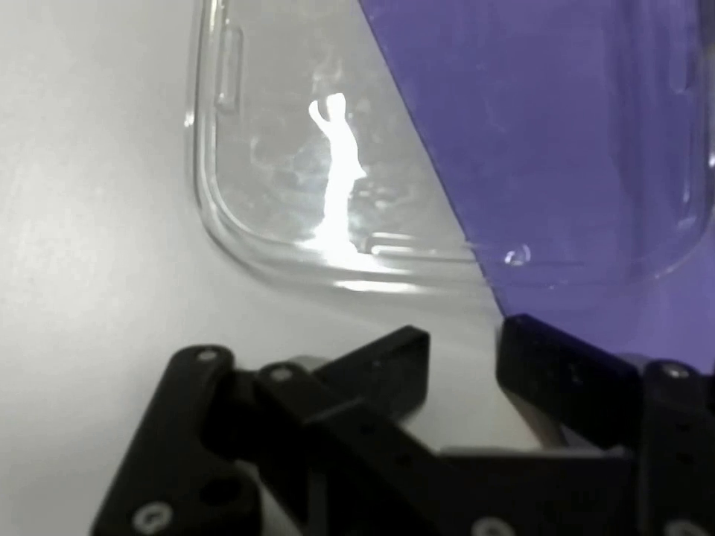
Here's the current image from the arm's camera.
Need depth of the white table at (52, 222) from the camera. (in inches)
Roughly 5.4 inches from the viewpoint.
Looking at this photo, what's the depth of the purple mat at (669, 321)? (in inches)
That's 7.0 inches.
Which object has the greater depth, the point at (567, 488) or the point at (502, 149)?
The point at (502, 149) sits farther back.
